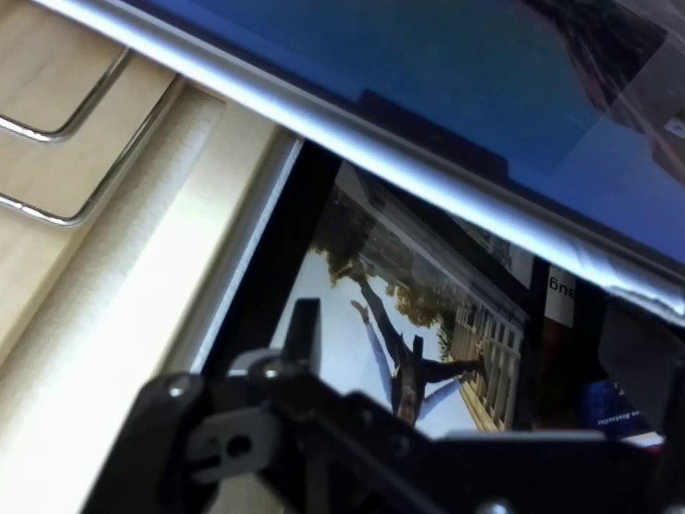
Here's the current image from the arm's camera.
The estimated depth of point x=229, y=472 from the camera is 12 centimeters.
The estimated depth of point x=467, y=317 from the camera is 29 centimeters.
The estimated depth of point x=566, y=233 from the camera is 12 centimeters.
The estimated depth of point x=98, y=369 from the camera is 13 centimeters.
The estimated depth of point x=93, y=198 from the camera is 34 centimeters.
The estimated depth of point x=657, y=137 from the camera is 16 centimeters.
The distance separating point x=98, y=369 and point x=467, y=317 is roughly 20 centimeters.
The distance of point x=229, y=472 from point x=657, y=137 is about 15 centimeters.
